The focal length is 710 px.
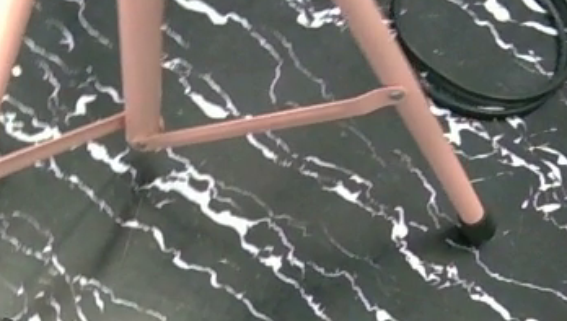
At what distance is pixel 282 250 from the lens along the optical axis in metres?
0.41

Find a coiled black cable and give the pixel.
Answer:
(479, 18)

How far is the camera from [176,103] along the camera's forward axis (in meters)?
0.45

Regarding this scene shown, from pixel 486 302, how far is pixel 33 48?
320 mm

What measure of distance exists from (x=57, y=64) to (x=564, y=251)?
1.106 feet

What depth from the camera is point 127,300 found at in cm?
38.0

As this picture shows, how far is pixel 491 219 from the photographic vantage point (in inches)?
17.33

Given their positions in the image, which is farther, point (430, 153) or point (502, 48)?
point (502, 48)

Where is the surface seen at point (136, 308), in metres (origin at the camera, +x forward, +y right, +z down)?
(0.379, -0.082, 0.082)

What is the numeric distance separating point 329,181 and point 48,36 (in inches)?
7.97

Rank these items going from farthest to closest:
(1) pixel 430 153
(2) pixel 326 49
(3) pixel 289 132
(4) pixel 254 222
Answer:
(2) pixel 326 49, (3) pixel 289 132, (4) pixel 254 222, (1) pixel 430 153

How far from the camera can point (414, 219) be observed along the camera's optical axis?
1.427 feet

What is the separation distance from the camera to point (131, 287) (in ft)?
1.26

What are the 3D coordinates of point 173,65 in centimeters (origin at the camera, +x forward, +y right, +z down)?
(46.1, -7.1, -5.9)

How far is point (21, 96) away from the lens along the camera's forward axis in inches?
17.00

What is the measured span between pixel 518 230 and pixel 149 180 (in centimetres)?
22.9

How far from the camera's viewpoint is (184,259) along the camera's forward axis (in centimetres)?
39.7

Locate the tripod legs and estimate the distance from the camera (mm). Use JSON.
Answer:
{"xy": [137, 2], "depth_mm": 292}

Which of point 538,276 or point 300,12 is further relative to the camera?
point 300,12
